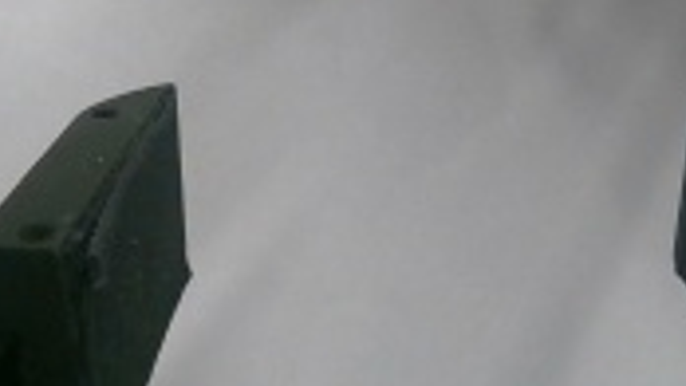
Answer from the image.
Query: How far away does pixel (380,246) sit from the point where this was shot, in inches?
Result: 7.7 inches
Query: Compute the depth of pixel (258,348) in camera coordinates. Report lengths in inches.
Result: 6.8 inches
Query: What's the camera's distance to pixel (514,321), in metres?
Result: 0.200 metres
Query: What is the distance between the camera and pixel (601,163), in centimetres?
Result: 23.2 centimetres
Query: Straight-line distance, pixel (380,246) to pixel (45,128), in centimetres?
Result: 7.6 centimetres
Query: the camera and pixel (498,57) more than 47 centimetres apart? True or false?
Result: false
